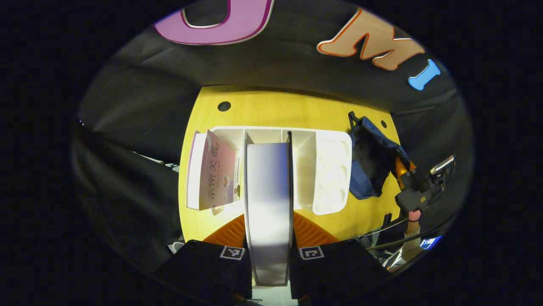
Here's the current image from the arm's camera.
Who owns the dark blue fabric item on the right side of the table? I can't tell who owns it from the picture.
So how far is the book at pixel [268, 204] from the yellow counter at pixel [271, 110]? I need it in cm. 46.1
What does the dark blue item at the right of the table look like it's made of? Some kind of fabric.
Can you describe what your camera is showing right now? My gripper is holding a thick, book-like object over a white divided container on a yellow table, with dark cloth and colourful letters around it.
